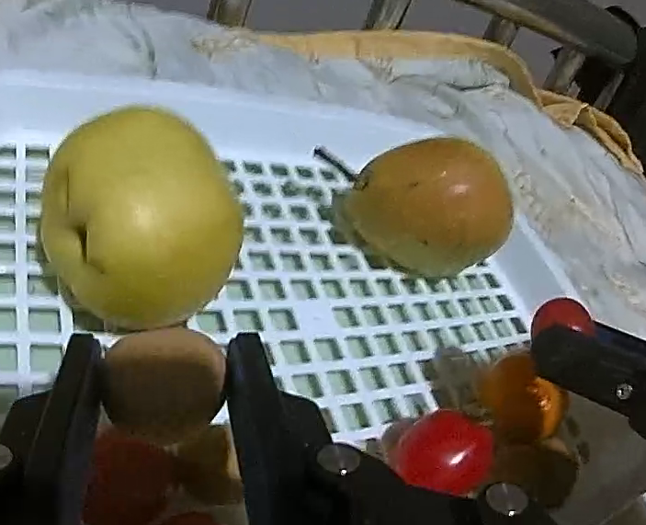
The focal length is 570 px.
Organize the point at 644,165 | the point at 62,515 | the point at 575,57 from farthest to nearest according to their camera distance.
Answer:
1. the point at 644,165
2. the point at 575,57
3. the point at 62,515

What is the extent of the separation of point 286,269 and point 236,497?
0.375ft

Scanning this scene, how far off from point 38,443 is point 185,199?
3.72 inches

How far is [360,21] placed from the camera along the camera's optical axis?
1527 mm

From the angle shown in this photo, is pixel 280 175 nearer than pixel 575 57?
Yes

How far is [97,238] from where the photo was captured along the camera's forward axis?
0.15 m

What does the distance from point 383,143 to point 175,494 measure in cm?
24.8

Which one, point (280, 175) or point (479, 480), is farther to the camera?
point (280, 175)

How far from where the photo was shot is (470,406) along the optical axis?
238mm

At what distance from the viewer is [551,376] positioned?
0.592ft

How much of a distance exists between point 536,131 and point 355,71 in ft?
0.57

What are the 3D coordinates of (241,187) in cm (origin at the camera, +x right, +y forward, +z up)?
(-4.0, 27.4, 3.7)

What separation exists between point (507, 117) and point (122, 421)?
1.503ft

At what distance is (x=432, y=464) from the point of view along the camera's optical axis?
180 mm

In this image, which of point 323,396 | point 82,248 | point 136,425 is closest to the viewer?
point 136,425

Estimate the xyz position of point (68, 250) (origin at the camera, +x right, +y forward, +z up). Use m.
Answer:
(-0.077, 0.160, 0.003)

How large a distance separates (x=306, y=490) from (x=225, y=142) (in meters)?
0.23

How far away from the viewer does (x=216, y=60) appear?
33.9cm

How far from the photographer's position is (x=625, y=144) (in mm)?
614

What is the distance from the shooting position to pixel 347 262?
0.891ft

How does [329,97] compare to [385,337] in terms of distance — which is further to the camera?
[329,97]

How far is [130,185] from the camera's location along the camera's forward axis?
152 millimetres

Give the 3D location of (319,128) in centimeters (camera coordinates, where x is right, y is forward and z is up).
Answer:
(-0.1, 31.1, 7.4)
